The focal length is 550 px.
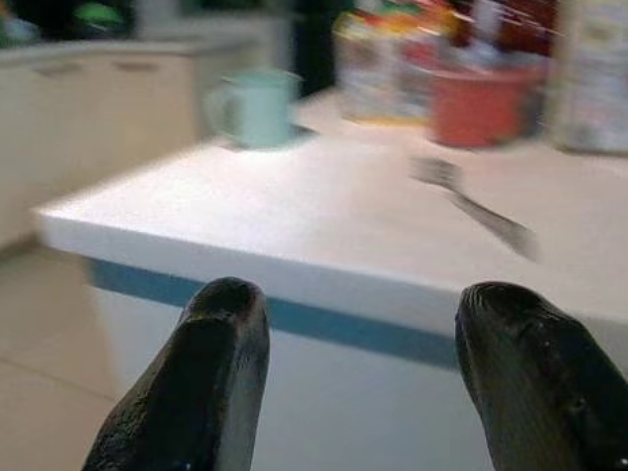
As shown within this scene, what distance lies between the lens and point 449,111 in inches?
23.11

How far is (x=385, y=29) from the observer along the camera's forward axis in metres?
0.70

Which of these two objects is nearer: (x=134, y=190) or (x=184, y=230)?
(x=184, y=230)

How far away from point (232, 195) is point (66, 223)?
0.14 metres

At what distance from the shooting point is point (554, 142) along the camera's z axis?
1.922 feet

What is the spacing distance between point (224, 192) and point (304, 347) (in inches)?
6.88

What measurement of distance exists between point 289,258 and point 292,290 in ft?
0.07

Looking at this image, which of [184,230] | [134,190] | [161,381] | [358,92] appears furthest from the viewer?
[358,92]

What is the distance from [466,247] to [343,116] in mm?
421

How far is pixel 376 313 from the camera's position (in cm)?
33.7

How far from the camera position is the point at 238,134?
616mm

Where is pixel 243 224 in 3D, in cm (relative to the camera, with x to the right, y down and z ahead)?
(-5.3, -0.8, 42.1)

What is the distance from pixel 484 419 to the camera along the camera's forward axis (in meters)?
0.09

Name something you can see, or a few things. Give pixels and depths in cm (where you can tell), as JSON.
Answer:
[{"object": "red bowl", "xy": [482, 100]}, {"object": "pale green mug", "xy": [251, 105], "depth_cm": 60.1}, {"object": "fork", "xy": [477, 209], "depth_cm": 42.2}]

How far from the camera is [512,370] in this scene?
7.7 centimetres

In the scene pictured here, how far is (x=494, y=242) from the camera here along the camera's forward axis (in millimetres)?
371

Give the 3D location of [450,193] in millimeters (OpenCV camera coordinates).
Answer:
(116, -35, 466)

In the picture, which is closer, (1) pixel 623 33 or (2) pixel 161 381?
(2) pixel 161 381
